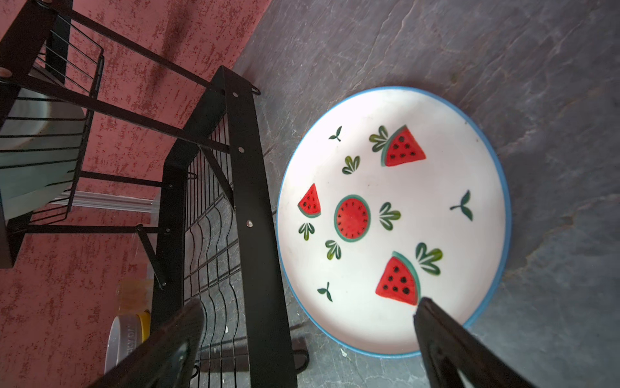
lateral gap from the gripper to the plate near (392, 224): right: 2.9 inches
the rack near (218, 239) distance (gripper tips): 12.2 inches
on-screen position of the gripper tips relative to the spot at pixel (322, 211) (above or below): below
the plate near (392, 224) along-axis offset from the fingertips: 3.3 inches
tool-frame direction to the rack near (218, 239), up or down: down
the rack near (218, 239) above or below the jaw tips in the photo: above
